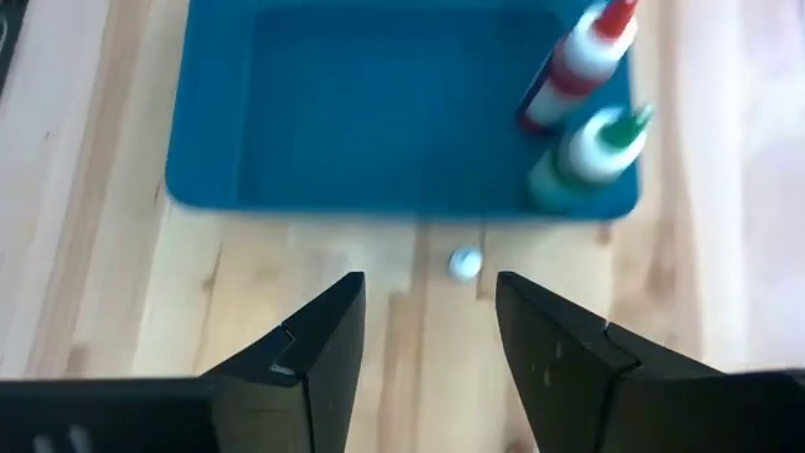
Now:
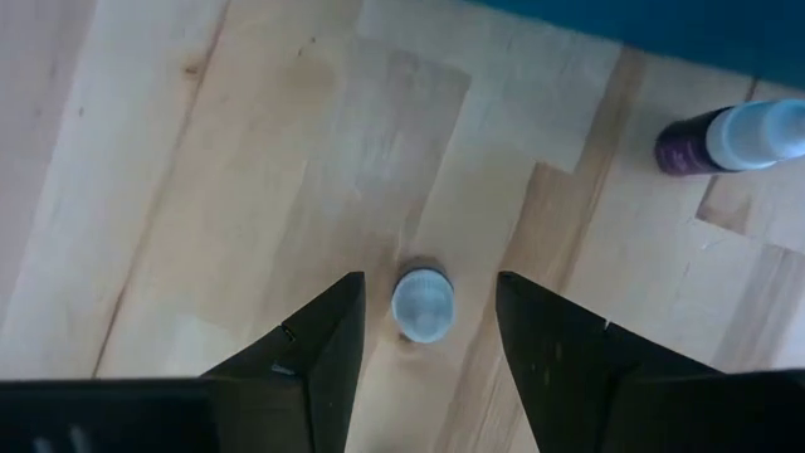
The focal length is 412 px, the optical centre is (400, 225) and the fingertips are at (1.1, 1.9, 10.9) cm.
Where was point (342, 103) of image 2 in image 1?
[287, 284]
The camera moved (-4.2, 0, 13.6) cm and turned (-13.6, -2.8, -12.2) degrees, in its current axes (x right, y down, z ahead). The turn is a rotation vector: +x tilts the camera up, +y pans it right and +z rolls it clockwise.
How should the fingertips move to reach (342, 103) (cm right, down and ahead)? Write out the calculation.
In image 1: (287, 284)
Lens distortion: small
Without the rotation = (287, 284) rotated by (13.6, 2.8, 12.2) degrees = (309, 163)
Parallax in y = 163 − 103 = 60 px
Pixels from centre = 163 − 225 = -62 px
Depth = (focal length × move down − pixels from centre × move ahead) ÷ parallax = (412 × 0 − (-62) × 13.6) ÷ 60 = (0 − (-843.2)) ÷ 60 = 843.2 ÷ 60 = 14.1 cm
Right of the camera = (x − centre x) × depth ÷ focal length = (342 − 400) × 14.1 ÷ 412 = -2.0 cm
Down from the camera = (y − centre y) × depth ÷ focal length = (103 − 225) × 14.1 ÷ 412 = -4.2 cm
Offset = (right, down, depth) − fingertips = (-2.0, -4.2, 14.1) − (1.1, 1.9, 10.9) = (-3.1, -6.1, 3.2) cm
Between the fingers? no
